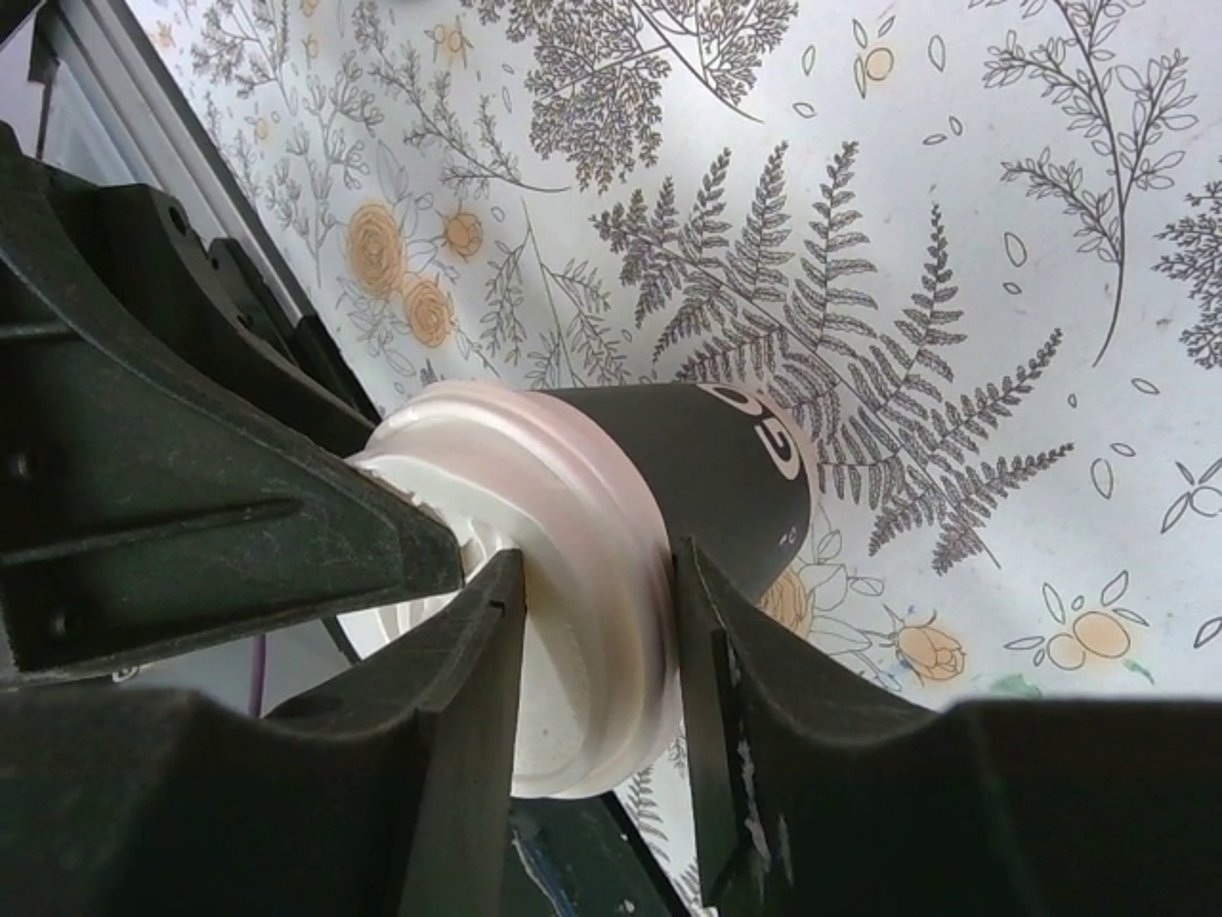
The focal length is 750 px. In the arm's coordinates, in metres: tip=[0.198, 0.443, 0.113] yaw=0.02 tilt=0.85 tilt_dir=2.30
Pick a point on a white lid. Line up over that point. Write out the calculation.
White lid: pixel (510, 467)
Going straight down, the gripper lands at: (689, 519)
Error right in the image: about -0.013 m
Error up in the image: about 0.020 m
Image right, in the arm's axes = (cos(yaw), sin(yaw)) = (cos(0.02), sin(0.02)) = (1.000, 0.020)
Image up, in the arm's axes = (-sin(yaw), cos(yaw)) = (-0.020, 1.000)
Move = error right * image right + error up * image up = -0.013 * (1.000, 0.020) + 0.020 * (-0.020, 1.000) = (-0.013, 0.020) m
Goal = tip + move = (0.198, 0.443) + (-0.013, 0.020) = (0.185, 0.463) m
Length of the move = sqrt((-0.013)^2 + 0.020^2) = 0.024 m
Already lined up (within 0.02 m)? 0.024 >= 0.02, so no
